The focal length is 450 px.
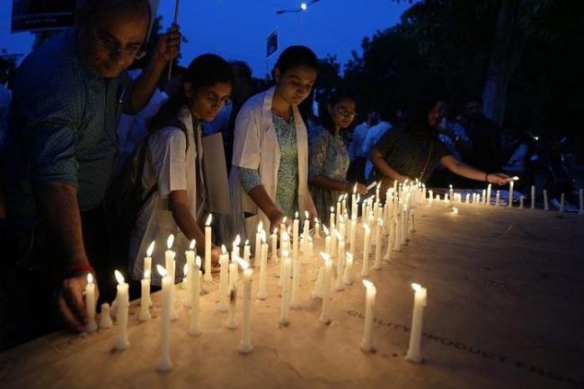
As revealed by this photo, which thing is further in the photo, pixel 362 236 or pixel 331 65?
pixel 331 65

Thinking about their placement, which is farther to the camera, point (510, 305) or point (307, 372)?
point (510, 305)

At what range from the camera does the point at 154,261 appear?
8.68 ft

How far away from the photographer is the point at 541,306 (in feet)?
6.32

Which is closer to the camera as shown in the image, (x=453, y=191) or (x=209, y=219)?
(x=209, y=219)

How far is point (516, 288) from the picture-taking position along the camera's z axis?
215 centimetres

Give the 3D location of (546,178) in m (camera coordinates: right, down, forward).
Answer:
(5.20, -0.33, 9.26)

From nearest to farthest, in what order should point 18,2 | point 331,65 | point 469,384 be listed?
point 469,384 < point 18,2 < point 331,65

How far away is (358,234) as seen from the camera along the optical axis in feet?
10.8

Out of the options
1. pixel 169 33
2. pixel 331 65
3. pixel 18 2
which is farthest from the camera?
pixel 331 65

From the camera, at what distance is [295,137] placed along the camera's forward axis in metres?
3.54

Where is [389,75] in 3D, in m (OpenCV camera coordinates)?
(6.46, -7.91, 30.02)

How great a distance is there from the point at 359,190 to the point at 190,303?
2.73m

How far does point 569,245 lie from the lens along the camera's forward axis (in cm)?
313

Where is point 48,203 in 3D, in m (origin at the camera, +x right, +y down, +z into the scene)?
(-0.91, 0.03, 1.70)

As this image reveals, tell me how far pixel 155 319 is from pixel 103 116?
41.6 inches

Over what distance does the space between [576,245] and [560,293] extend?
125cm

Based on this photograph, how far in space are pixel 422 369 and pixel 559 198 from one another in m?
8.98

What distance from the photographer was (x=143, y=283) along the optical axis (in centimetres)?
158

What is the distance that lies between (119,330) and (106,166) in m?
1.14

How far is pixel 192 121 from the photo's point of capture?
9.04 ft

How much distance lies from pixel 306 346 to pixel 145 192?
1.53m

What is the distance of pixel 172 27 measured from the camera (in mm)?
2879
